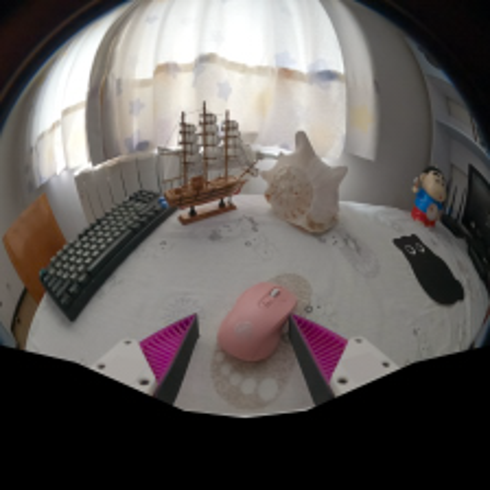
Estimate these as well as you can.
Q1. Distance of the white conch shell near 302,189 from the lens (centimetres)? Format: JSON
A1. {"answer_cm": 35.3}

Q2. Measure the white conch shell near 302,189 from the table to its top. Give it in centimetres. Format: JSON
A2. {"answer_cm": 15.6}

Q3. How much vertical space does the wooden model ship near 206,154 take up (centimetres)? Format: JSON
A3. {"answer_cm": 20.0}

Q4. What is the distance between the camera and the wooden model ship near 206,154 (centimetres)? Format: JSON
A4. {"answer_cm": 32.6}

